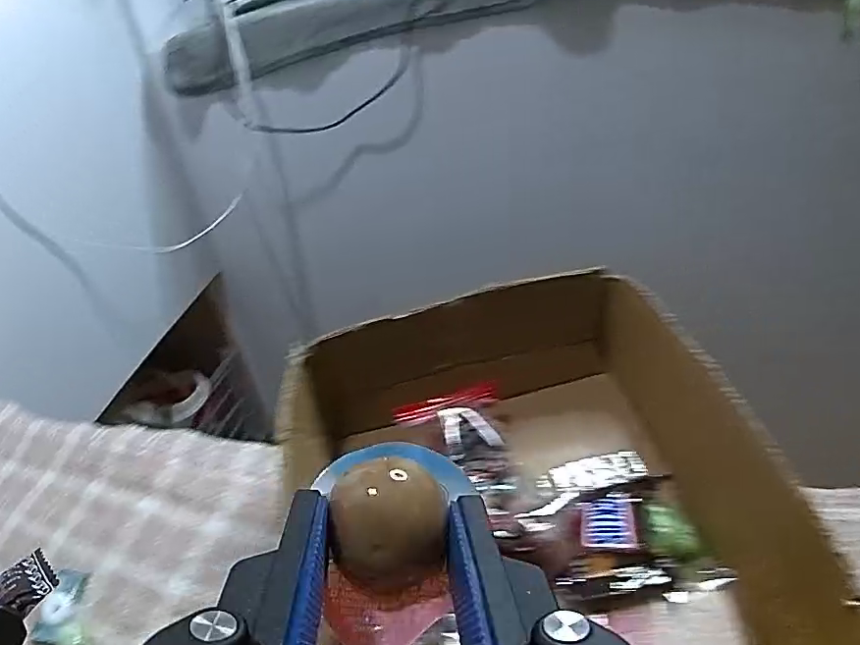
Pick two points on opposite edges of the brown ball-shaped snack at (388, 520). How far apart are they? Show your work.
Real size ≈ 2.7 cm
Endpoints: (388, 456), (388, 589)
Size in pixels = 589 − 456 = 133 px
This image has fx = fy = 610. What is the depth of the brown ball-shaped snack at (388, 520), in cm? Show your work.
Distance = focal length × real size ÷ size in pixels = 610 × 2.7 ÷ 133 = 12.4 cm
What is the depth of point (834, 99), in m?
0.418
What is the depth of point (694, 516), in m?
0.232
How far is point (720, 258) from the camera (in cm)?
56.8
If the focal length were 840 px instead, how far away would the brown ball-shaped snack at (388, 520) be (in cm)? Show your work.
Distance = focal length × real size ÷ size in pixels = 840 × 2.7 ÷ 133 = 17.1 cm
